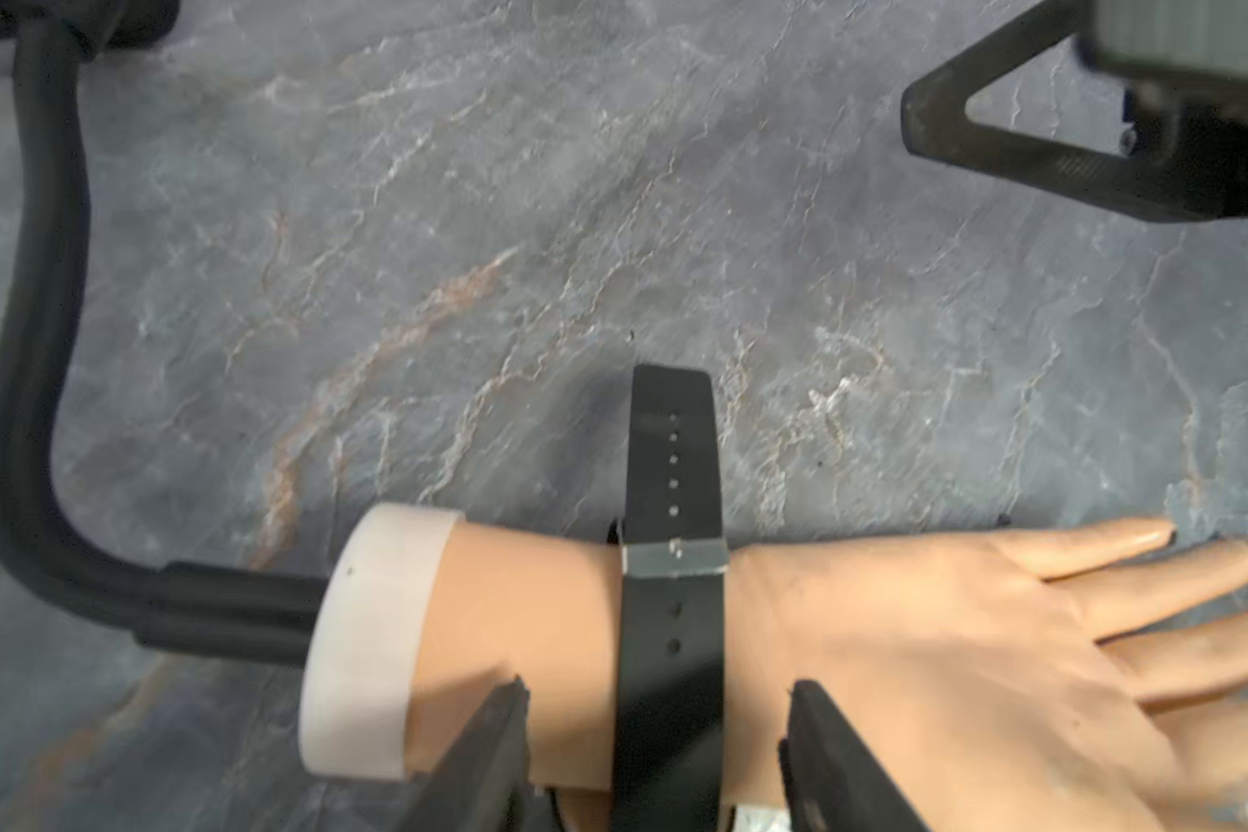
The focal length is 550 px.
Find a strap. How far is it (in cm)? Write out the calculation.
Location: (674, 541)
Edge pixels: (621, 631), (723, 635)
Apparent span = sqrt((723 - 621)**2 + (635 - 631)**2) = 102 px
Real span ~ 1.9 cm
Distance = focal length * real span / apparent span = 550 * 1.9 / 102 = 10.2 cm
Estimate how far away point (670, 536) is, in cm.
10.9
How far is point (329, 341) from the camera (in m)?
0.163
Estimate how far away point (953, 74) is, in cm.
13.1
